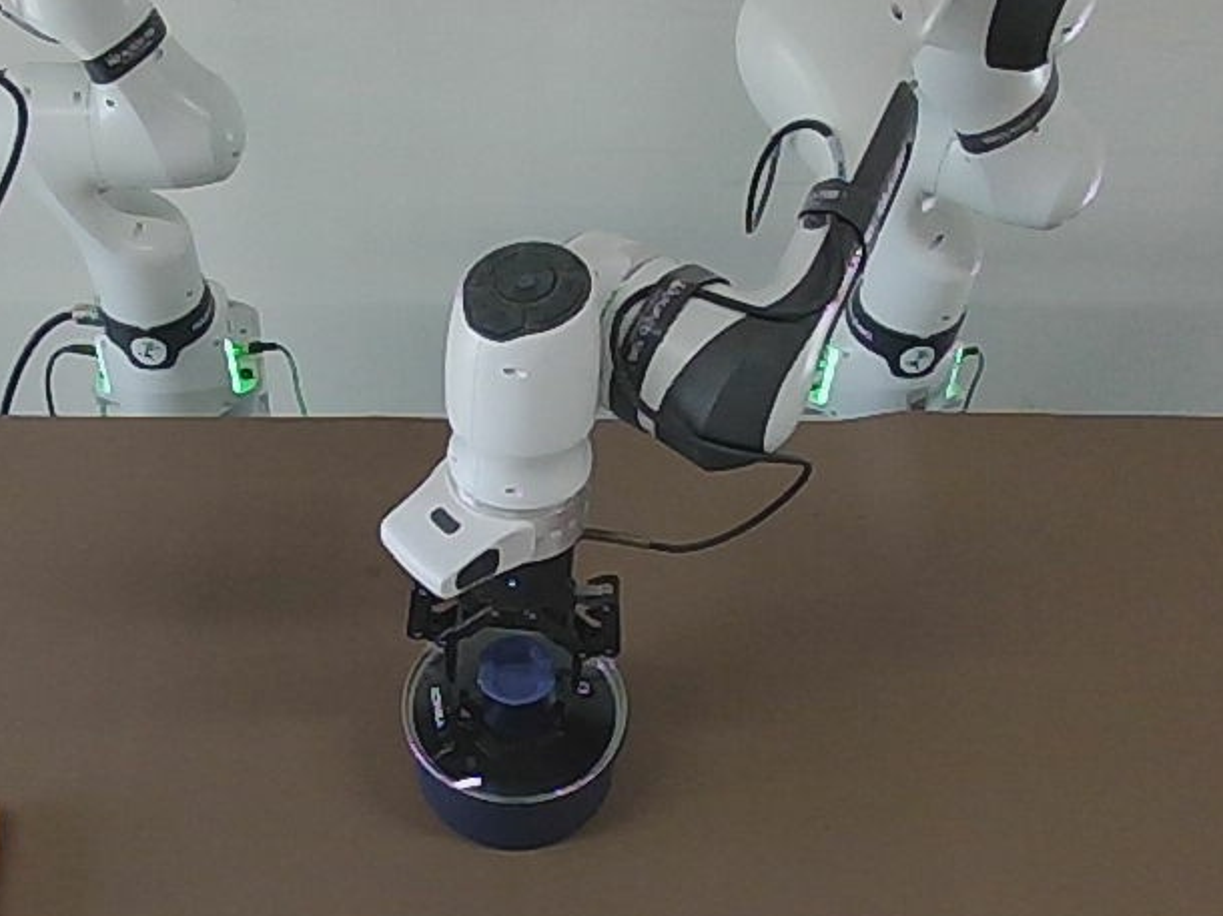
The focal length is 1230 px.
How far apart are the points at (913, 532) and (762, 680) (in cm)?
23.3
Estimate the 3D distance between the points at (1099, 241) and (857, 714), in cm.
119.6
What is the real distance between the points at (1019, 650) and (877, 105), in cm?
53.9
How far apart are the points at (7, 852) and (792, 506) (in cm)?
76.0
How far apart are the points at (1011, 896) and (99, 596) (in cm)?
80.5
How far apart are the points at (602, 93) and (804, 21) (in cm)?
98.6
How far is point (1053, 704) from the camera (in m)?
1.042
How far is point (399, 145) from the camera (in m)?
1.691
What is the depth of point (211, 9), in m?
1.539
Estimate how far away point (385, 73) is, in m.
1.614
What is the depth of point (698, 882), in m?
0.948
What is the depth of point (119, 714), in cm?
103.1
